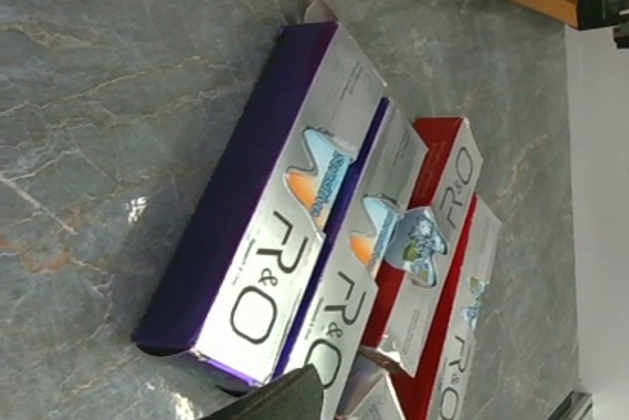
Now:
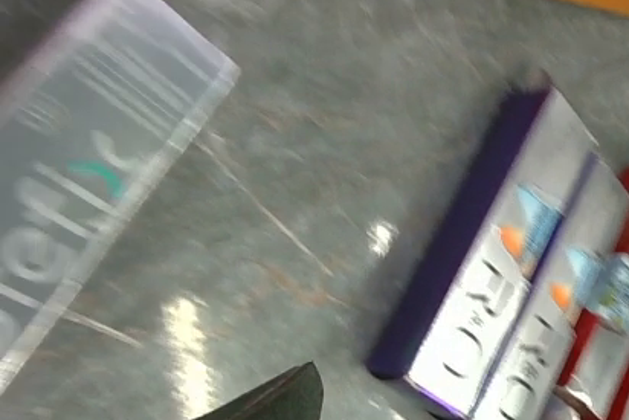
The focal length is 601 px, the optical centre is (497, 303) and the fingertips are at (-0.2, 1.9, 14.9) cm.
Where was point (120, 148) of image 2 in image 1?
out of view
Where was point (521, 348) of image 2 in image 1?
[325, 309]
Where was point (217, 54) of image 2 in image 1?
out of view
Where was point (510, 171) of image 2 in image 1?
[296, 111]
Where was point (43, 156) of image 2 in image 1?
out of view
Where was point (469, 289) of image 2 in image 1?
[260, 244]
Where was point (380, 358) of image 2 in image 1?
[153, 330]
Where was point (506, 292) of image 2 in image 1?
[301, 247]
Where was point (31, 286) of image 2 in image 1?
out of view
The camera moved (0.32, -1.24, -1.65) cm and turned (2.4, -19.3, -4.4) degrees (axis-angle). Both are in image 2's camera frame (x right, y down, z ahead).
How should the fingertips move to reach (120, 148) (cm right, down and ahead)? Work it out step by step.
Match in image 1: out of view, so can't triangulate
Depth ≈ 19.6 cm
Right of the camera ≈ -12.5 cm
Down from the camera ≈ -5.1 cm
From the fingertips = (right, down, depth) - fingertips = (-12.5, -5.1, 19.6) - (-0.2, 1.9, 14.9) = (-12.3, -7.0, 4.7) cm
Between the fingers? no
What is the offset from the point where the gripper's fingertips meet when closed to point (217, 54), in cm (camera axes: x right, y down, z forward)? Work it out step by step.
Match in image 1: out of view, so can't triangulate
Depth ≈ 21.4 cm
Right of the camera ≈ -10.1 cm
Down from the camera ≈ -9.0 cm
From the fingertips = (right, down, depth) - fingertips = (-10.1, -9.0, 21.4) - (-0.2, 1.9, 14.9) = (-9.9, -10.9, 6.5) cm
Between the fingers? no
